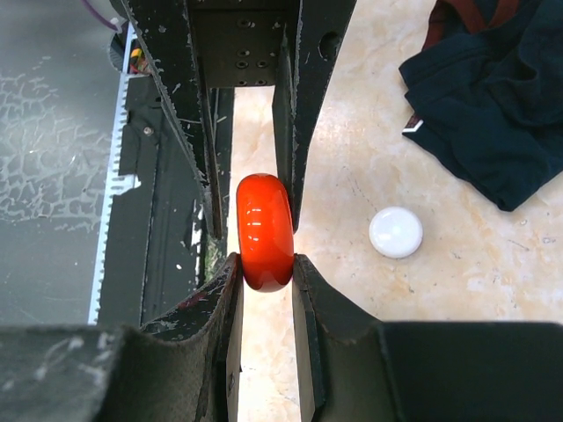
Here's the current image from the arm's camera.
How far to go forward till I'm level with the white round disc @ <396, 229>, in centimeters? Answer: Roughly 11.6 cm ahead of the tips.
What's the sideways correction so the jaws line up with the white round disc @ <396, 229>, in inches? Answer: Close to 4.4 in right.
